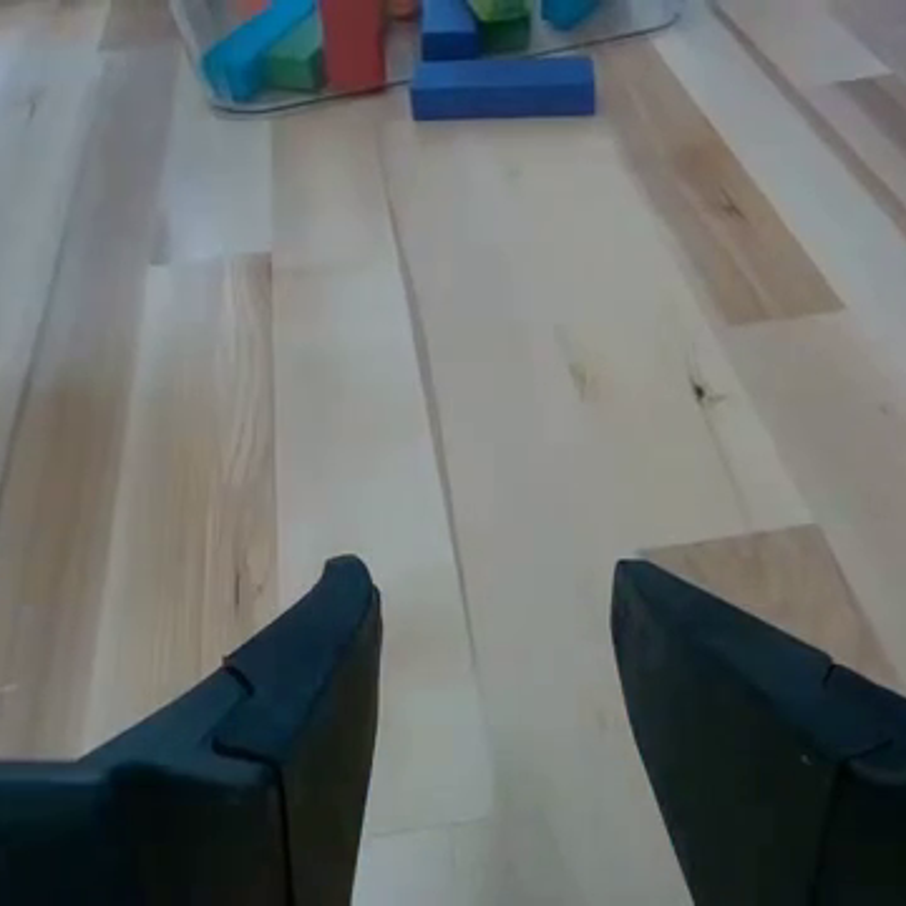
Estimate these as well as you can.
The gripper's vertical error to the blue block at (466, 89), expressed in its own frame, is 8.5 centimetres up.
The gripper's remaining advance to be level with the blue block at (466, 89) is 26.8 centimetres.
